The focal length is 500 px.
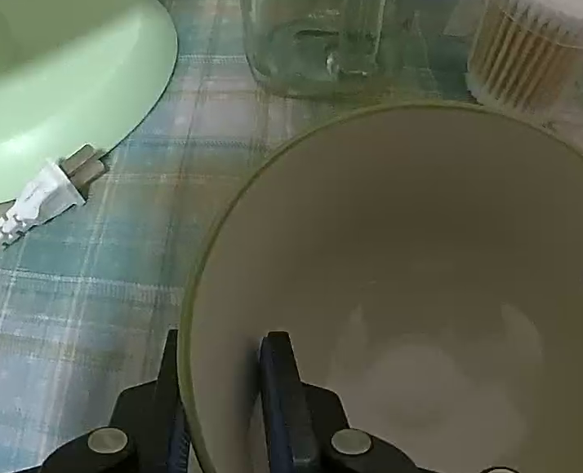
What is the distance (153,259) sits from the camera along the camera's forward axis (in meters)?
0.18

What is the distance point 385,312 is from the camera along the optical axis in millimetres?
148

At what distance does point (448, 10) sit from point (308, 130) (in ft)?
0.63

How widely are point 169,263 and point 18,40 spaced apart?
14.4 cm

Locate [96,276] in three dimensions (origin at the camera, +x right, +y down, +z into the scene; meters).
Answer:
(-0.073, 0.015, 0.178)

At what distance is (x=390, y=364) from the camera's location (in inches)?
5.78

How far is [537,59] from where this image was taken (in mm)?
190

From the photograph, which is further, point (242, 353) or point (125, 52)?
point (125, 52)

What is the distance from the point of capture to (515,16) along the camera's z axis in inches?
7.13

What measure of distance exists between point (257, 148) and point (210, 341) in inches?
4.91

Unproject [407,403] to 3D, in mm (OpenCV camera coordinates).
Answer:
(36, 51, 145)

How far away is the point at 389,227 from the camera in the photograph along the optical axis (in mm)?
143

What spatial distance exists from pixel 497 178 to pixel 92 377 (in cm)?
14.4

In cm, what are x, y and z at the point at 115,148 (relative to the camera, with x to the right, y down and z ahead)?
(-7.6, -3.8, 20.7)

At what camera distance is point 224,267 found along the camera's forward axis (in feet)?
0.35

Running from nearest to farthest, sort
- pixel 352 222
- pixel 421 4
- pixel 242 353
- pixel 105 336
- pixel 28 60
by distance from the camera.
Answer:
pixel 242 353 < pixel 352 222 < pixel 105 336 < pixel 28 60 < pixel 421 4

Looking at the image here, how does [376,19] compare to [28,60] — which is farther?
[28,60]

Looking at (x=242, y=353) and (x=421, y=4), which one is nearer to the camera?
(x=242, y=353)

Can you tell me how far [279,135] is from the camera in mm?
214

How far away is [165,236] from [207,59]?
0.330 feet

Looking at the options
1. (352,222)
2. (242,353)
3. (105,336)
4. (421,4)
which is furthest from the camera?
(421,4)

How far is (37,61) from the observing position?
8.12 inches

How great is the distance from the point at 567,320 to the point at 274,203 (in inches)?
3.65
